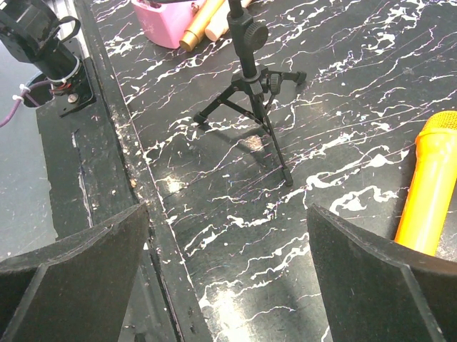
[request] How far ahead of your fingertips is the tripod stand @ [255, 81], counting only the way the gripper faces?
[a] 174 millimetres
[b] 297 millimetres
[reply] [a] 174 millimetres
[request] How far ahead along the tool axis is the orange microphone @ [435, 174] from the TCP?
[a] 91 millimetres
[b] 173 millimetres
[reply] [a] 91 millimetres
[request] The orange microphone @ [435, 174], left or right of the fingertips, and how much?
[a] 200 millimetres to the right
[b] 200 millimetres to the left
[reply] [a] 200 millimetres to the right
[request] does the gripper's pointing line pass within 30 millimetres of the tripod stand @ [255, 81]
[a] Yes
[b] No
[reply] [b] No
